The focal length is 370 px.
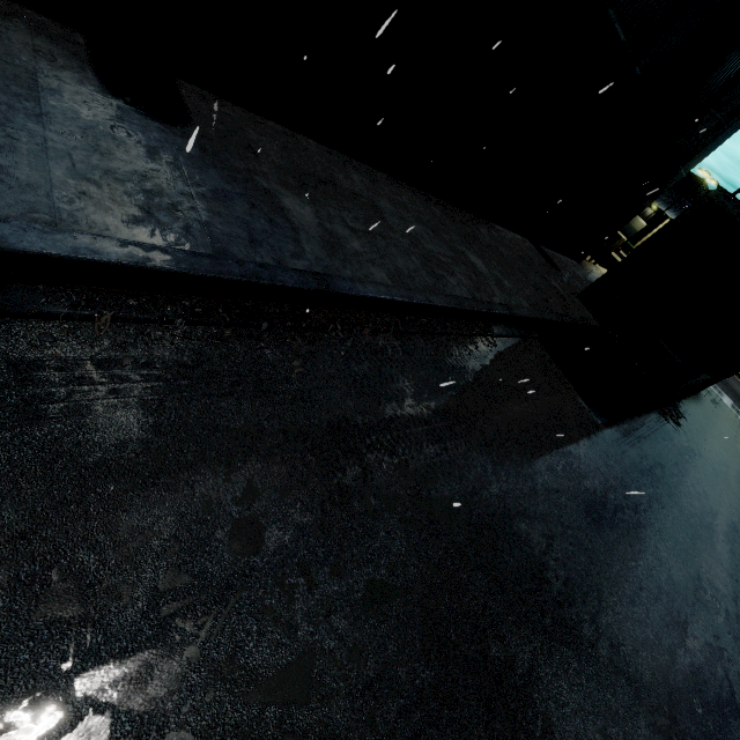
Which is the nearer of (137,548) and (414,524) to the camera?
(137,548)

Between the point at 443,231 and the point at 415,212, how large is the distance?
0.83 meters

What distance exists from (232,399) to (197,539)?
118 cm

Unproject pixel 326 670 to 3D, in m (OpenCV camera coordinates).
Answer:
(-0.29, 2.00, 2.46)

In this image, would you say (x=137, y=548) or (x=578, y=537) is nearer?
(x=137, y=548)

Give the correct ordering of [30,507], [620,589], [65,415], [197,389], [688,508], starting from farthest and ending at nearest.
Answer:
[688,508] > [620,589] > [197,389] > [65,415] > [30,507]

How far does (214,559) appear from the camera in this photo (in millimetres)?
2479

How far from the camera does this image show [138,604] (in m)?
2.14

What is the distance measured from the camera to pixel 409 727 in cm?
254

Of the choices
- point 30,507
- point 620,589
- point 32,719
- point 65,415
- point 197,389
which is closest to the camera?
point 32,719

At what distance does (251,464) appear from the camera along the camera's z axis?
301 centimetres

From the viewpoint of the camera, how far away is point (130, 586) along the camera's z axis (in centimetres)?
216

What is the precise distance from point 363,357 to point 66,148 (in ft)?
11.9

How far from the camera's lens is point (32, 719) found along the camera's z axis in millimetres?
1704

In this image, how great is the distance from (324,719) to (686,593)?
631cm

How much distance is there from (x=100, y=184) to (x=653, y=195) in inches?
794

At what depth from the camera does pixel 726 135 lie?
14367 mm

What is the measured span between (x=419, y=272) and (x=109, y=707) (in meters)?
6.20

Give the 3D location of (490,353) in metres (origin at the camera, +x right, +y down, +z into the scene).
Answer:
(2.25, -0.31, 6.89)

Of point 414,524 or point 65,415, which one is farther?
point 414,524

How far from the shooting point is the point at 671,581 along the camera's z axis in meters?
5.68

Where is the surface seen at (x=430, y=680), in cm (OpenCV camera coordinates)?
(46, 235, 280)

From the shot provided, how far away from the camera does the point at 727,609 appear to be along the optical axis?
243 inches
